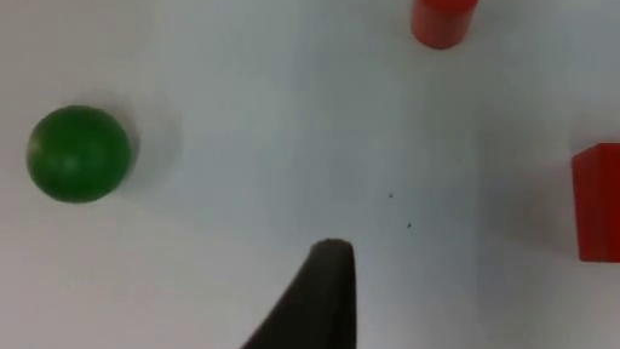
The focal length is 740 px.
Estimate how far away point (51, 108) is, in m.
0.368
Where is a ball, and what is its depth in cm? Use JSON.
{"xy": [79, 149], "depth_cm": 32.4}
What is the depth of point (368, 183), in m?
0.357
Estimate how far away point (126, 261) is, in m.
0.350
